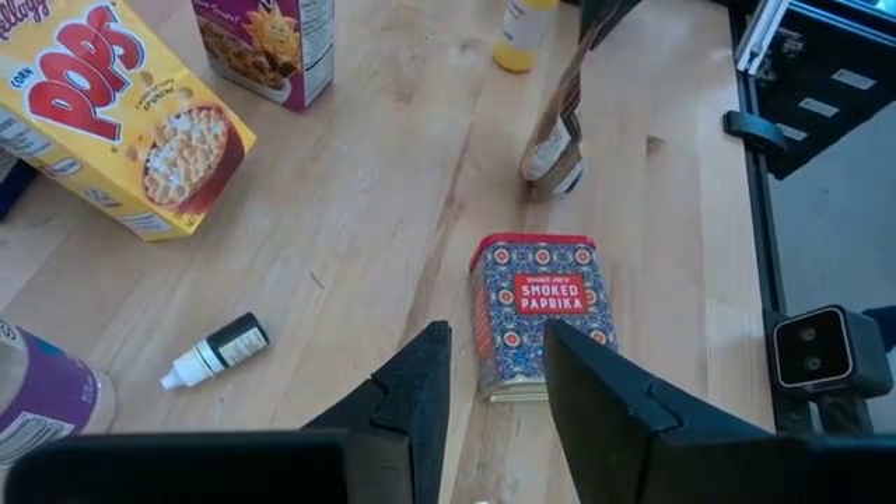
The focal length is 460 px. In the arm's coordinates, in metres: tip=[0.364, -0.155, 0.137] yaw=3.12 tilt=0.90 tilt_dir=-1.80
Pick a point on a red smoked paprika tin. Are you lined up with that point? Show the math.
Red smoked paprika tin: at (536, 280)
Spot straight below the gripper: (401, 431)
Gap right in the picture ≈ 0.059 m
Gap up in the picture ≈ 0.068 m
Picture right, in the arm's axes = (cos(yaw), sin(yaw)) = (cos(3.12), sin(3.12)) = (-1.000, 0.022)
Picture up, in the arm's axes = (-sin(yaw), cos(yaw)) = (-0.022, -1.000)
Move = gap right × picture right + gap up × picture up = 0.059 × (-1.000, 0.022) + 0.068 × (-0.022, -1.000) = (-0.060, -0.067) m
New position = tip + move = (0.364, -0.155) + (-0.060, -0.067) = (0.304, -0.222) m
Length of the move = √((-0.060)² + (-0.067)²) = 0.090 m
Lined up (within 0.02 m)? 0.090 ≥ 0.02, so no
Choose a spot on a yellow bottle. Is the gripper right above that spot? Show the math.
Yellow bottle: at (521, 46)
Spot straight below the gripper: (401, 431)
Gap right in the picture ≈ 0.072 m
Gap up in the picture ≈ 0.280 m
Picture right, in the arm's axes = (cos(yaw), sin(yaw)) = (cos(3.12), sin(3.12)) = (-1.000, 0.022)
Picture up, in the arm's axes = (-sin(yaw), cos(yaw)) = (-0.022, -1.000)
Move = gap right × picture right + gap up × picture up = 0.072 × (-1.000, 0.022) + 0.280 × (-0.022, -1.000) = (-0.078, -0.278) m
New position = tip + move = (0.364, -0.155) + (-0.078, -0.278) = (0.286, -0.433) m
Length of the move = √((-0.078)² + (-0.278)²) = 0.289 m
Lined up (within 0.02 m)? 0.289 ≥ 0.02, so no
